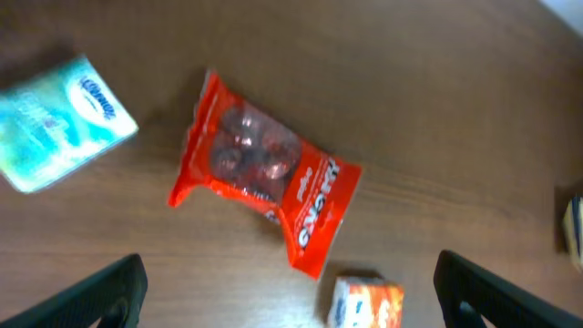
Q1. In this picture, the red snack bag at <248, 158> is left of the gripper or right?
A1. I'm going with left.

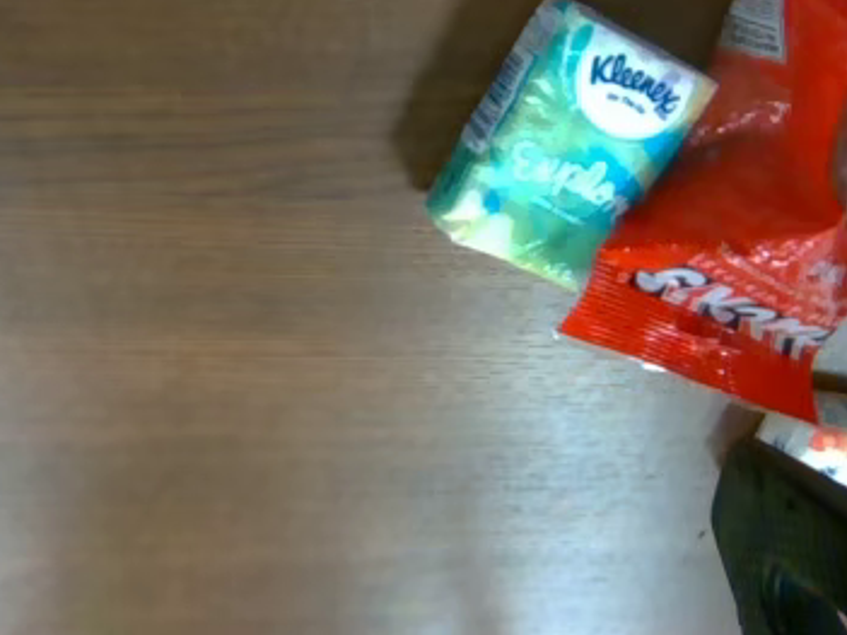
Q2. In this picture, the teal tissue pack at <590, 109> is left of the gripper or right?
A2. I'm going with right.

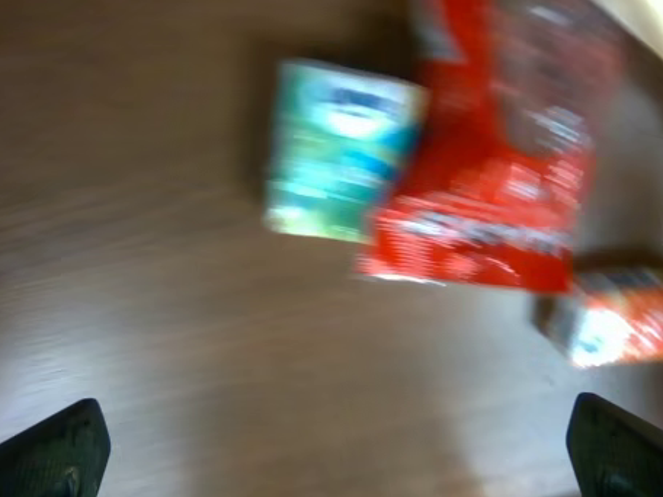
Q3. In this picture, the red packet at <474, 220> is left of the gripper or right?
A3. I'm going with right.

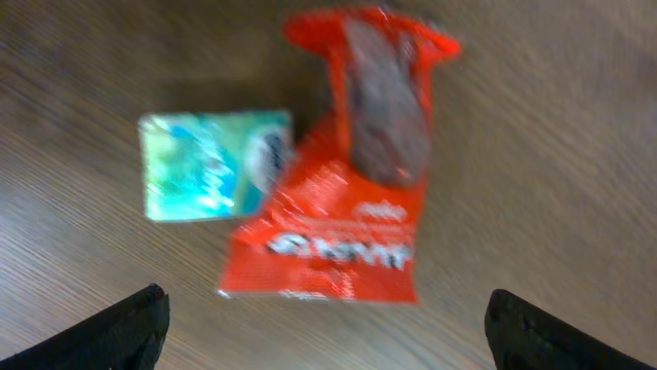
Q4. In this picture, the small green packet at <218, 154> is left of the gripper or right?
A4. I'm going with left.

